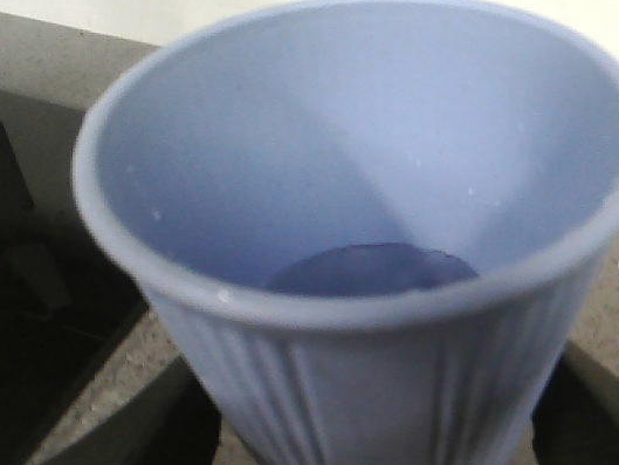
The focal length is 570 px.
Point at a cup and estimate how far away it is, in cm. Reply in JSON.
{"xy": [459, 127], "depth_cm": 12.5}
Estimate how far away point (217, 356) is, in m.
0.07
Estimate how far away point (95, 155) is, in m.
0.08
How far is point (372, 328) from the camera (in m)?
0.06
